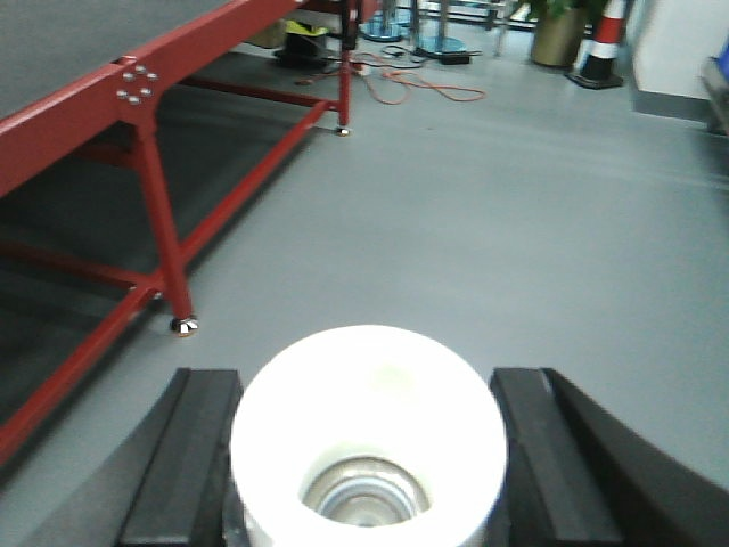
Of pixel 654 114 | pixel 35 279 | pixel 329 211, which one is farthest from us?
pixel 654 114

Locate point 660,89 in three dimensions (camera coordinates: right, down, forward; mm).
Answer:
(1404, -786, 2701)

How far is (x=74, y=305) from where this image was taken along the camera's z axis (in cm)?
164.4

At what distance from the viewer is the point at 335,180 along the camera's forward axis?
223.2 cm

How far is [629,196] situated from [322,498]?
2346 millimetres

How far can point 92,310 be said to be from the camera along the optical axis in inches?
64.15

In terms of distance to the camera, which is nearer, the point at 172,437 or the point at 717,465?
the point at 172,437

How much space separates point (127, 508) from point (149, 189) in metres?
1.310

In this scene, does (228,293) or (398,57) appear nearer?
(228,293)

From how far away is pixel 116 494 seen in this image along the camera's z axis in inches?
3.54

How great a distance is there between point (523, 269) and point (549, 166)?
0.709 meters

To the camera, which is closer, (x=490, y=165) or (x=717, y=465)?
(x=717, y=465)

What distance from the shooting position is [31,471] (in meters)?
1.259

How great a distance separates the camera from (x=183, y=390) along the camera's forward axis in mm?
116

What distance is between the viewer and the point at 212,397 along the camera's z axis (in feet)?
0.382

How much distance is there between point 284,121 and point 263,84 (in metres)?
0.421

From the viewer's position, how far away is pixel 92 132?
41.34 inches

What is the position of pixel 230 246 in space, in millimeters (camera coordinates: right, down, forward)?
(-450, -26, 1892)

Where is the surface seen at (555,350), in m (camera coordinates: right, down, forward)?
(0.533, 0.269, 1.581)

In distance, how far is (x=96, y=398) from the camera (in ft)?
4.635

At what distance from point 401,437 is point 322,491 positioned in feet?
0.072

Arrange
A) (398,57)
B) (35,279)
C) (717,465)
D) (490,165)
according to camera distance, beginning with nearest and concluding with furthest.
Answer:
(717,465) < (35,279) < (490,165) < (398,57)

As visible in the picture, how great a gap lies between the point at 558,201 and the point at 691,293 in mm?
578
